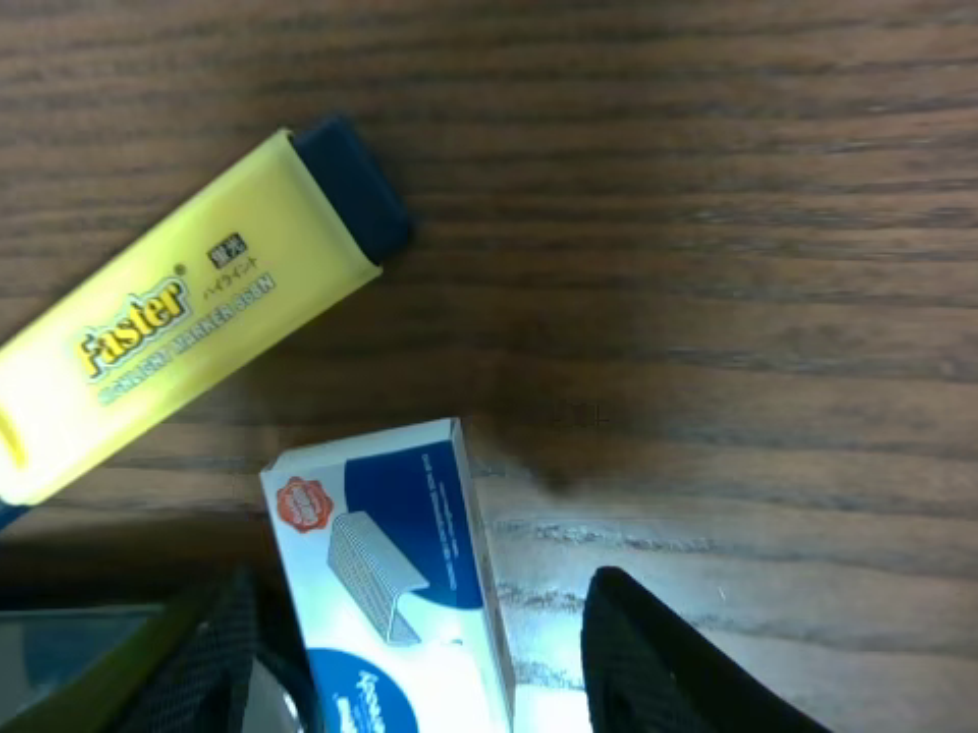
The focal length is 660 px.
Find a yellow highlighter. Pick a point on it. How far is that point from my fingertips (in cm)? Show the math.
Where the fingertips would meet: at (406, 601), depth ~ 9.5 cm
Yellow highlighter: at (278, 241), depth ~ 9.6 cm
Forward = object depth - fingertip depth = 9.6 - 9.5 = 0.1 cm
Right of the fingertips ~ -1.9 cm
Down from the fingertips ~ -5.2 cm
Straight-line distance = sqrt(forward**2 + right**2 + down**2) = sqrt(0.1**2 + (-1.9)**2 + (-5.2)**2) = 5.5 cm
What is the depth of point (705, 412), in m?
0.11
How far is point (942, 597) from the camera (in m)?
0.11
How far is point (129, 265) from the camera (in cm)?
10.0
